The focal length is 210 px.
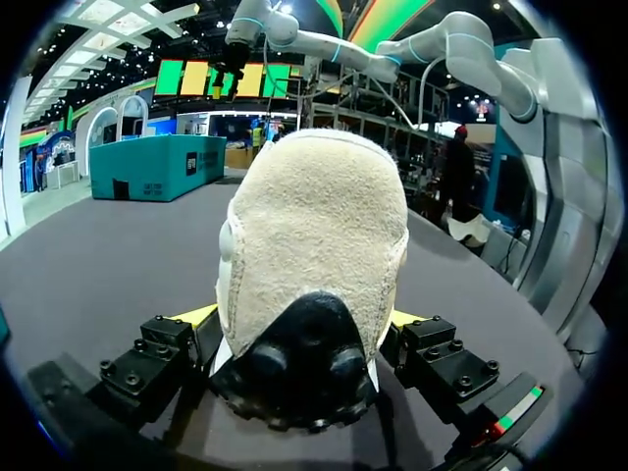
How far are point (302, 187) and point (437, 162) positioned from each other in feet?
9.967

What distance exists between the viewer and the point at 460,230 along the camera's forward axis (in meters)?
1.698

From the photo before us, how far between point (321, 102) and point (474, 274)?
2.587 meters

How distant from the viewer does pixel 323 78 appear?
179.4 cm

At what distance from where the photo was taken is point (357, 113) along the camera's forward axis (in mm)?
2008

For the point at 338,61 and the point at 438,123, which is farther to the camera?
the point at 438,123

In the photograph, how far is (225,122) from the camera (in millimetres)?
4410

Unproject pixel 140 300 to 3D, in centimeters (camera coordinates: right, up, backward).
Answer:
(-13.7, -5.4, -12.4)

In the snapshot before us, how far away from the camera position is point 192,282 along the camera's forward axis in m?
0.162

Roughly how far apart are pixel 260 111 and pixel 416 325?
5430mm

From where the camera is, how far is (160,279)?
0.154 metres

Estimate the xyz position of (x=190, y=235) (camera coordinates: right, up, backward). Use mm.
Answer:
(-152, -1, -241)

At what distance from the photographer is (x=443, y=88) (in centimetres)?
176.5

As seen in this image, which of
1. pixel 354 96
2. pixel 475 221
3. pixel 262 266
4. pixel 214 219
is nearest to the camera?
pixel 262 266

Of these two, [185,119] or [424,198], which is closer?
[424,198]

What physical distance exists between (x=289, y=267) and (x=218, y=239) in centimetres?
21.5

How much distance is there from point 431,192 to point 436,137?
2.641 feet

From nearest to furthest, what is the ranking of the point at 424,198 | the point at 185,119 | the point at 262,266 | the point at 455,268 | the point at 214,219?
the point at 262,266 < the point at 455,268 < the point at 214,219 < the point at 424,198 < the point at 185,119

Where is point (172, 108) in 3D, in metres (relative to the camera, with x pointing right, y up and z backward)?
(-3.372, 3.164, -3.649)

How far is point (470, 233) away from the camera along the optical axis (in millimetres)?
1570

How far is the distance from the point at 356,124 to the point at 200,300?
2.491 metres

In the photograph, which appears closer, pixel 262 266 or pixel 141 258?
pixel 262 266

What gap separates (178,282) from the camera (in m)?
0.157
